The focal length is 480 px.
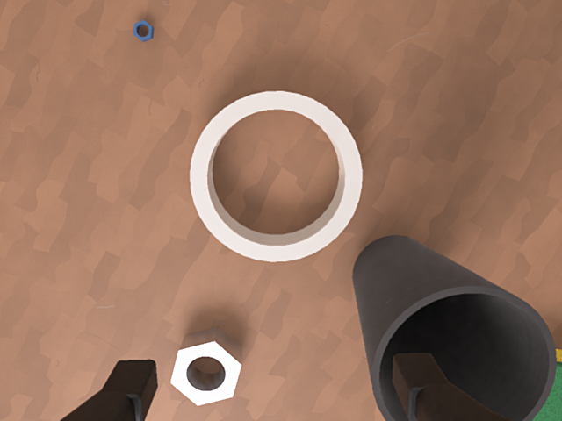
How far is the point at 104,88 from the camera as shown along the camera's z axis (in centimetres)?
27.2

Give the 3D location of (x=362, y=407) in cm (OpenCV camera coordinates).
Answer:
(5.5, 13.3, 32.1)

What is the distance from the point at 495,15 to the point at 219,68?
6.24 inches

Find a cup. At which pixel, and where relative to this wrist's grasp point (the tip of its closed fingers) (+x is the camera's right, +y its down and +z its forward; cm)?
(450, 329), offset (9.5, 2.4, 14.1)

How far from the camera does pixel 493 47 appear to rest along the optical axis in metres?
0.271

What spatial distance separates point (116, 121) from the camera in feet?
0.905

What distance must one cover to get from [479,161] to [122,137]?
0.212 meters

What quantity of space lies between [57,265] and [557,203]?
310mm

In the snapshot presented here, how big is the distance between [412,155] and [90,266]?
207 millimetres

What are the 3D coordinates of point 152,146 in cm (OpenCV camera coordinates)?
(-7.6, -3.7, 27.9)

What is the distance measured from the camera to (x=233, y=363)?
289 millimetres

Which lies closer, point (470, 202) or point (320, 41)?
point (320, 41)

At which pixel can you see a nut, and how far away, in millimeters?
(205,381), 302 millimeters

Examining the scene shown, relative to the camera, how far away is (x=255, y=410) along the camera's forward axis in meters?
0.319

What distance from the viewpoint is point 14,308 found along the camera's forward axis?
0.983 ft

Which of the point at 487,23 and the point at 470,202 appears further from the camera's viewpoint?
the point at 470,202

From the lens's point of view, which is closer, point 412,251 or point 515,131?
point 412,251

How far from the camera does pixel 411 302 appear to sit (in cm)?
18.7

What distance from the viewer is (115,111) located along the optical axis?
275 millimetres
